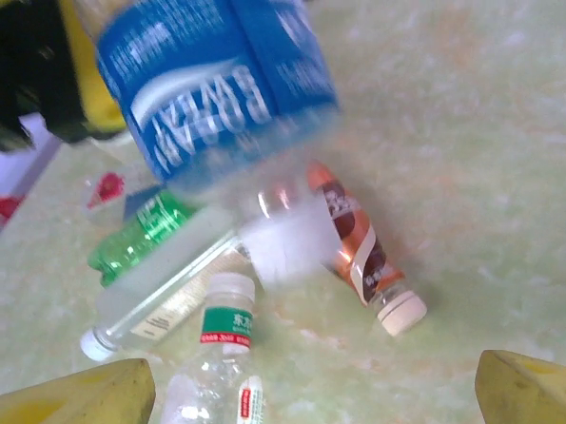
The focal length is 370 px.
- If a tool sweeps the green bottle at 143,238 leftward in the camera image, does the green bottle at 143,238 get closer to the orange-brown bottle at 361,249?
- No
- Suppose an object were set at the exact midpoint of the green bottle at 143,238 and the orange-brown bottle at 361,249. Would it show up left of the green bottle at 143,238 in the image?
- No
